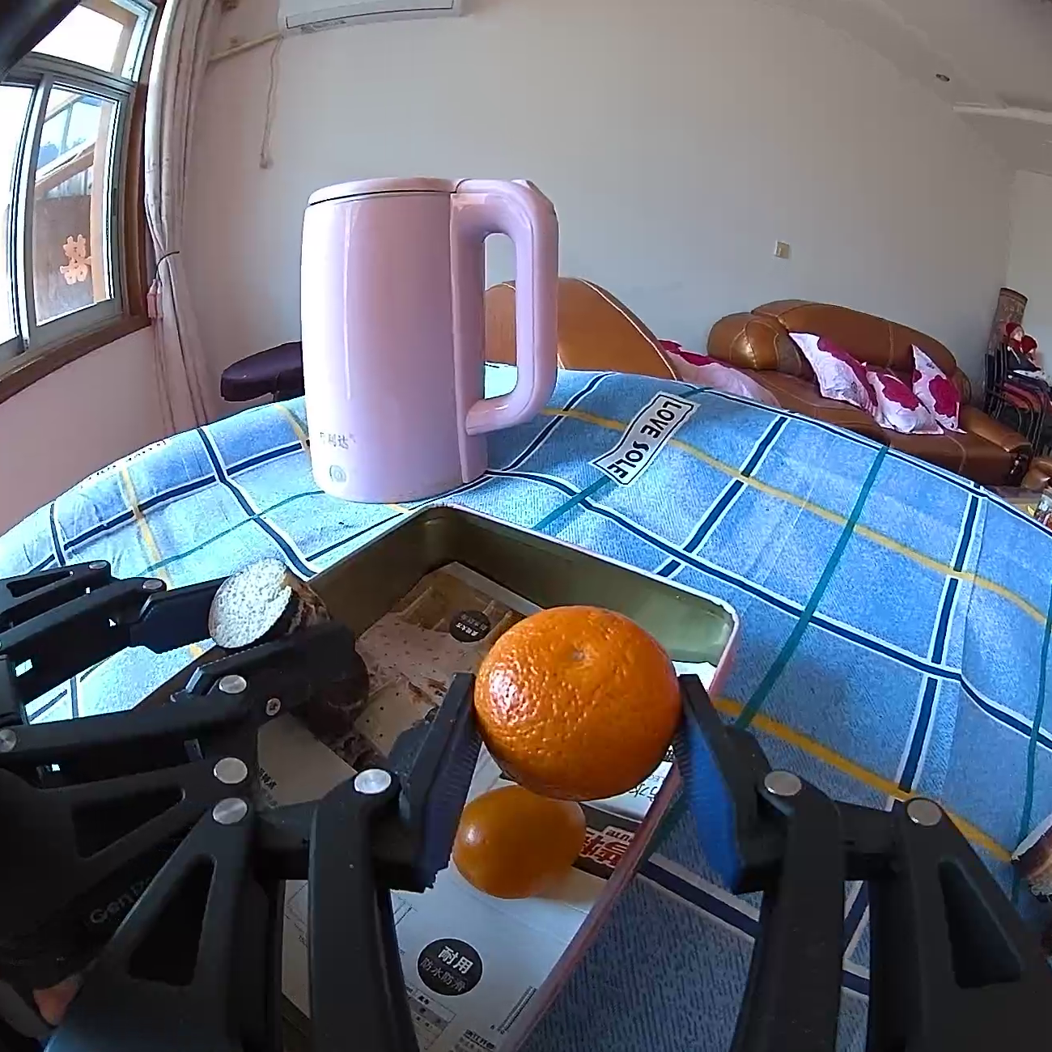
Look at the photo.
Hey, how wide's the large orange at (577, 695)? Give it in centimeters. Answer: approx. 4.4 cm
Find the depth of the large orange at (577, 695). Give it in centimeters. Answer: approx. 9.7 cm
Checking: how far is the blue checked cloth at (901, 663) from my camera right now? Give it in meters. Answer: approx. 0.205 m
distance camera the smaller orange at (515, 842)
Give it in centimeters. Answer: approx. 11.7 cm
